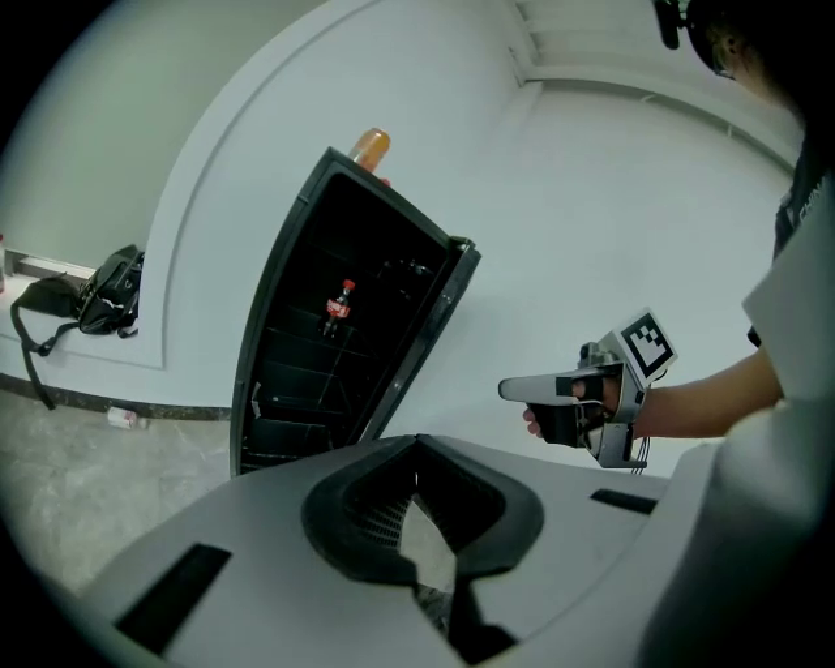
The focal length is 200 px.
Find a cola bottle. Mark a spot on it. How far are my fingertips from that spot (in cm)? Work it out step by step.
Where the fingertips would meet: at (432, 425), depth ≈ 11.0 cm
Cola bottle: at (337, 307), depth ≈ 49.0 cm
Ahead = object depth − fingertip depth = 49.0 − 11.0 = 38.0 cm
Right of the fingertips ≈ -22.1 cm
Down from the fingertips ≈ -12.6 cm
Total distance = √(ahead² + right² + down²) = √(38.0² + (-22.1)² + (-12.6)²) = 45.7 cm
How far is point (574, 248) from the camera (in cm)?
60.7
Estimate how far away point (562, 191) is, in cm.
62.8
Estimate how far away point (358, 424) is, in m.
0.576
